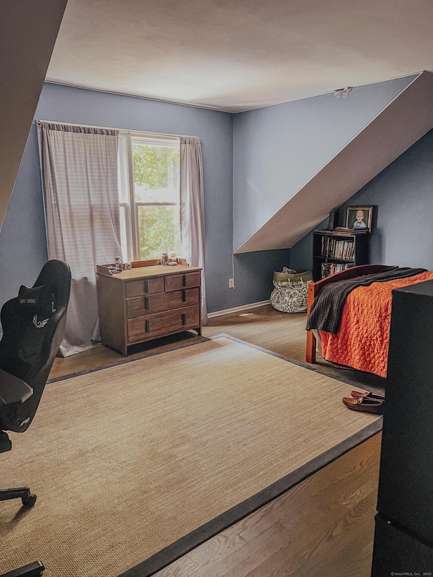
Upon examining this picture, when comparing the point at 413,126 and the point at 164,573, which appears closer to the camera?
the point at 164,573

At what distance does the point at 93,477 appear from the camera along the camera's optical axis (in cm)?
219

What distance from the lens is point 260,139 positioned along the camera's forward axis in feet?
15.2

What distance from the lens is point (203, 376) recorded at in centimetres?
339

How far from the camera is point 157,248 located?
15.0 ft

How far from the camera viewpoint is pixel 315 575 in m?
1.62

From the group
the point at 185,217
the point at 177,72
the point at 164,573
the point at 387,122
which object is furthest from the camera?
the point at 185,217

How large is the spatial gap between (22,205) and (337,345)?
2.75 meters

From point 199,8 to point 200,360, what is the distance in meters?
2.53

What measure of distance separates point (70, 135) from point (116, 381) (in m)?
2.08

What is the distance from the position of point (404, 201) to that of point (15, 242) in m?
3.73

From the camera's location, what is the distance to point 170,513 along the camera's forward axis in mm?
1949

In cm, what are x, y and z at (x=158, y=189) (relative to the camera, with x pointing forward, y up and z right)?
(446, 100, -58)

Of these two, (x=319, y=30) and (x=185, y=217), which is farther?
(x=185, y=217)

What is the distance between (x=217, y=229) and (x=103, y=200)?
143cm

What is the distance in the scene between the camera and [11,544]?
1766mm

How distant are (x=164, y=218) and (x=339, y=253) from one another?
6.52ft

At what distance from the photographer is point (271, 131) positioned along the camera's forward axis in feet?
14.7

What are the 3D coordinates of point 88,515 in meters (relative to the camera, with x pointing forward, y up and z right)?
(1.93, -0.99, -0.55)

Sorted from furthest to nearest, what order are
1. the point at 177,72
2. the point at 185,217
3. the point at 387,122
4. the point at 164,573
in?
the point at 185,217
the point at 387,122
the point at 177,72
the point at 164,573

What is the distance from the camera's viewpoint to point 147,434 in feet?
8.45

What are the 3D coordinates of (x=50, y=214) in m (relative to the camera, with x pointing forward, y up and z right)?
(3.72, 0.62, -1.39)

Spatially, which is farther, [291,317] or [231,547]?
[291,317]
